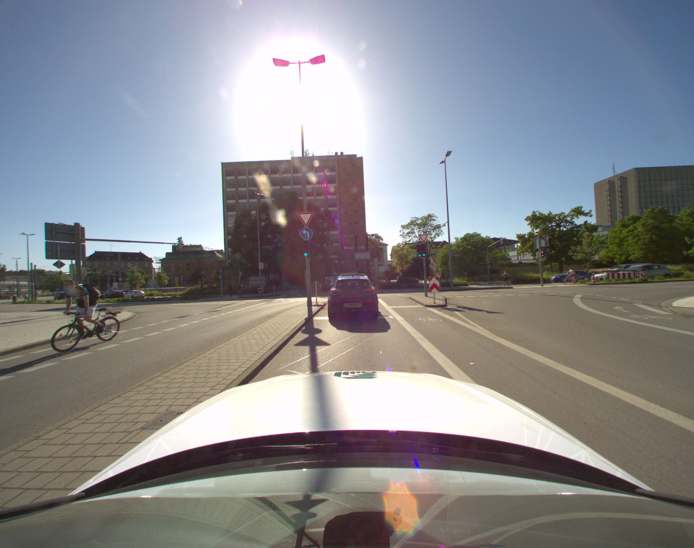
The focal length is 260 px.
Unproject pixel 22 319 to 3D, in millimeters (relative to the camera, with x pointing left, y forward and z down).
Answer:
(18979, 14942, 2695)

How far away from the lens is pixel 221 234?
3046 inches

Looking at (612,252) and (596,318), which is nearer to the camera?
(596,318)

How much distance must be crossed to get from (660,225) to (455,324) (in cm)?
6272

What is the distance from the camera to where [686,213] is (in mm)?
53794

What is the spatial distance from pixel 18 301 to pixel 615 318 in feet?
276

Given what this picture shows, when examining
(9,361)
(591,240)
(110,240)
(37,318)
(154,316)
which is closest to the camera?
(9,361)

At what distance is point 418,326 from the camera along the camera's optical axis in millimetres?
7419

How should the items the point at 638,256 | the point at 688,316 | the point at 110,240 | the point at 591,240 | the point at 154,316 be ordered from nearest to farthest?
the point at 688,316 < the point at 154,316 < the point at 110,240 < the point at 591,240 < the point at 638,256

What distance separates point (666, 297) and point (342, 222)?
71306mm

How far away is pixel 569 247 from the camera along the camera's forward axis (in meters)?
40.4

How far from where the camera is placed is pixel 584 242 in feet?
114

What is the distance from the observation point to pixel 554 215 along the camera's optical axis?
44.5 m

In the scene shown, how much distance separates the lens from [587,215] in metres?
42.5

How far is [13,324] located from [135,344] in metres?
13.1

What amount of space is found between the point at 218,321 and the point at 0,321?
50.6 feet

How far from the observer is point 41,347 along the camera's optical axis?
7034mm

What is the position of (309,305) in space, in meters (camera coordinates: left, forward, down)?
(2.01, 12.46, 1.58)

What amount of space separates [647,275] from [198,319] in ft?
119

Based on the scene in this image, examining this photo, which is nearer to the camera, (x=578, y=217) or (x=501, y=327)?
(x=501, y=327)

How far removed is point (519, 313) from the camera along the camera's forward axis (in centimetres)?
938

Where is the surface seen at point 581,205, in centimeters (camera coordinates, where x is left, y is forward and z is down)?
(-3773, 4264, -1086)

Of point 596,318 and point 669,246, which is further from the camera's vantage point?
point 669,246
